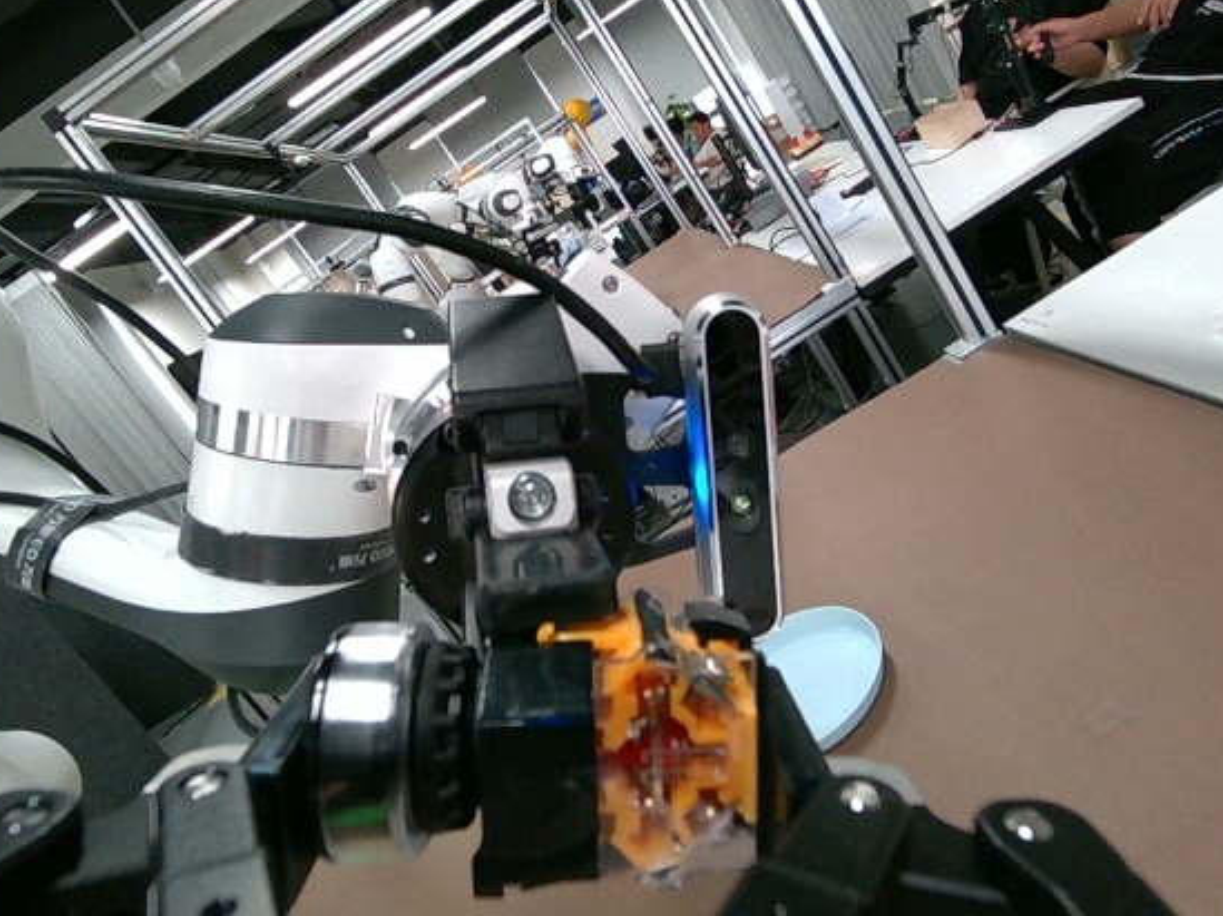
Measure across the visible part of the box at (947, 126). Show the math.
Actual span ≈ 18.4 cm
Endpoints: (922, 142), (980, 107)
Apparent span = √((980 − 922)² + (142 − 107)²) = 68 px
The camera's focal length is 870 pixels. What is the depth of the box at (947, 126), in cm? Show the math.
Distance from the camera = focal length × actual span ÷ apparent span = 870 × 18.4 ÷ 68 = 235.4 cm
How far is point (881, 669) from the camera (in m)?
0.74
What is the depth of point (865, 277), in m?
1.90
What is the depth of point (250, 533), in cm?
29.4
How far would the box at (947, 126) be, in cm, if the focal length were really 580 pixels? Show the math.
Distance from the camera = focal length × actual span ÷ apparent span = 580 × 18.4 ÷ 68 = 156.9 cm
